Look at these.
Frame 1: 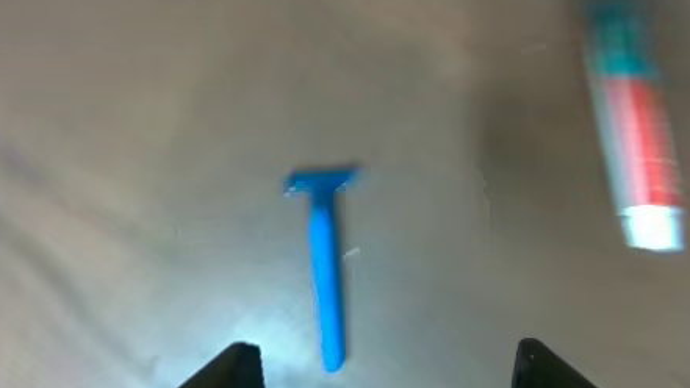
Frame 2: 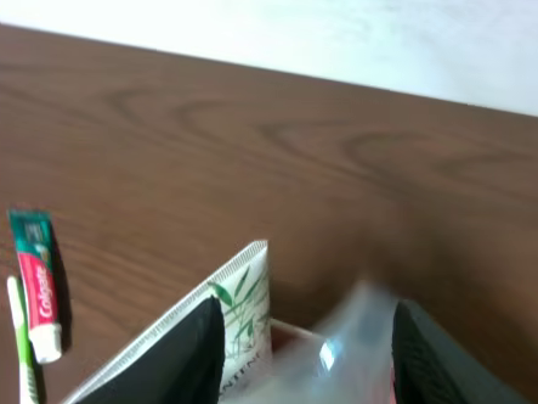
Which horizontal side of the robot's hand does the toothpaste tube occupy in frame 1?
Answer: Right
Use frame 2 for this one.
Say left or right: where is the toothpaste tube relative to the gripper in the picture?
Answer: Left
